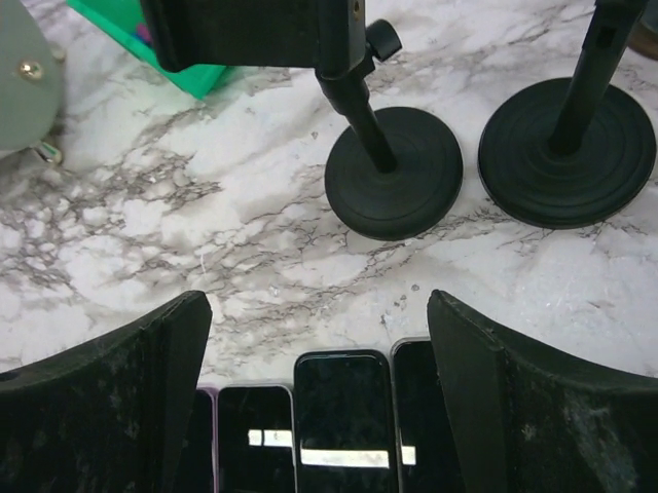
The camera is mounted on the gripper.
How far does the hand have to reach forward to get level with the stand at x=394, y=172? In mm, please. 167
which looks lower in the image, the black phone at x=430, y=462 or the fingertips the black phone at x=430, y=462
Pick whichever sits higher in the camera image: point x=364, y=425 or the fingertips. the fingertips
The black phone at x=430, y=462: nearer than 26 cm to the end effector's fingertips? yes
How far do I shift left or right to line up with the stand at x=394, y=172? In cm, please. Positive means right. 5.5
